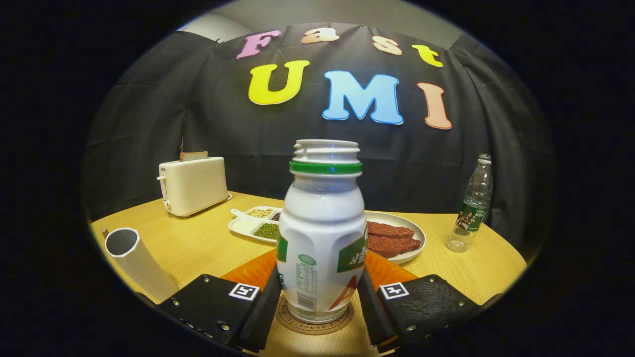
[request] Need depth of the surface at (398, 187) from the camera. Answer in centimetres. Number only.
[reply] 63.2
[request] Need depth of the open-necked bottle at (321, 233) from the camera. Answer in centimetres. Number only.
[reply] 7.4
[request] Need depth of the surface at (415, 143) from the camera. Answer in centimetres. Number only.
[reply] 58.2
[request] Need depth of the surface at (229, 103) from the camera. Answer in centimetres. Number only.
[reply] 72.4
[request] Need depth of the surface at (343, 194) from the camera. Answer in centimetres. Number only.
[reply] 7.8
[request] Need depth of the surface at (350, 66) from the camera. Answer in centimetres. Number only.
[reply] 55.4
